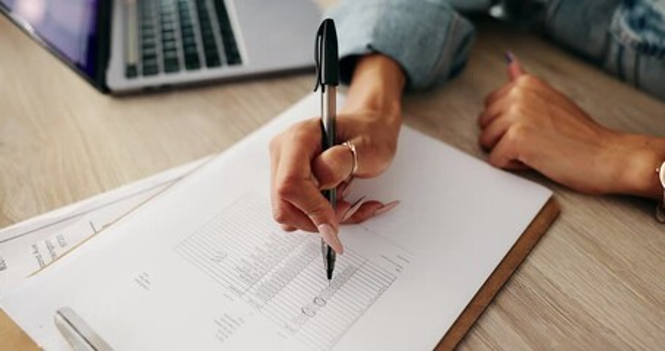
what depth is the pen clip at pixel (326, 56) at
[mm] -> About 473 mm
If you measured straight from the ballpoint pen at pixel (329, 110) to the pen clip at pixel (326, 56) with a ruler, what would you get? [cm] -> About 3.2 cm
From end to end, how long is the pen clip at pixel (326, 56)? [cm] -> About 3.8 cm
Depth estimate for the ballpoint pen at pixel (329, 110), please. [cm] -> About 48.8 cm
